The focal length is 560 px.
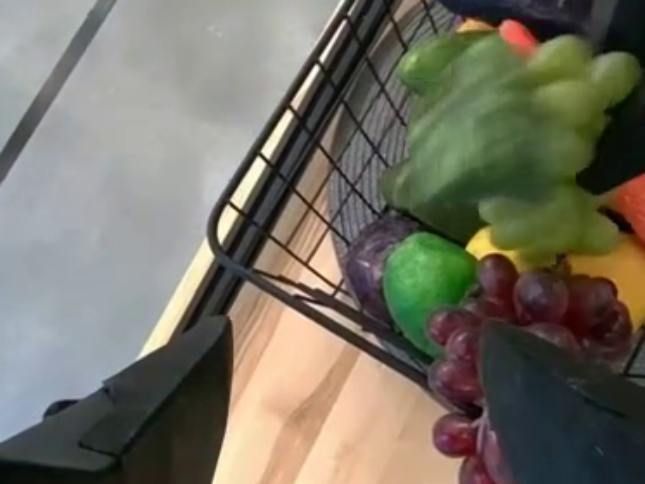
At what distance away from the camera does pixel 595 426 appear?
7.1cm

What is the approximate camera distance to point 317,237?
15.25 inches

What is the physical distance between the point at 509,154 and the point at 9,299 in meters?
1.603

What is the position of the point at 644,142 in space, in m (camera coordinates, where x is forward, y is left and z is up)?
(0.218, -0.125, 0.039)

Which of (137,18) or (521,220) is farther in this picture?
(137,18)

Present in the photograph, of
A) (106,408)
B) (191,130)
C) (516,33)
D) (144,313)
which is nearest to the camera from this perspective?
(106,408)

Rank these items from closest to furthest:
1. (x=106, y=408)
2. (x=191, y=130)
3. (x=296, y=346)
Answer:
(x=106, y=408) → (x=296, y=346) → (x=191, y=130)

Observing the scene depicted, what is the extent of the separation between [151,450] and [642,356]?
318 mm

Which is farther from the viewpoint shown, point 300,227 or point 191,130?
point 191,130

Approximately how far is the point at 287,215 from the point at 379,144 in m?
0.082

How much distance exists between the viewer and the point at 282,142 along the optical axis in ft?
1.311

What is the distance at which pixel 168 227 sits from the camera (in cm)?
145.4

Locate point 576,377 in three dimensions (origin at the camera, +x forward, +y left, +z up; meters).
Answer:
(0.080, -0.036, -0.019)

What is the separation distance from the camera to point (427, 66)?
0.319 meters

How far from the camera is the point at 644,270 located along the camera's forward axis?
0.285m

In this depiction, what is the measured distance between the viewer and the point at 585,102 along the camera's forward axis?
0.222 m

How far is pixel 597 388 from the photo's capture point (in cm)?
7.6

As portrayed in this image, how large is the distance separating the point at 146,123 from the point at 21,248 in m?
0.497

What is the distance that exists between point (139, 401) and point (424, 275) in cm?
20.7

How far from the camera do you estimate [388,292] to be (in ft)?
0.905

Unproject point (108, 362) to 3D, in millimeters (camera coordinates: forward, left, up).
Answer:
(1383, 534, -300)

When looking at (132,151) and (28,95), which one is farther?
(28,95)

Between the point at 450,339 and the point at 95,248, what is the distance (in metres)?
1.451
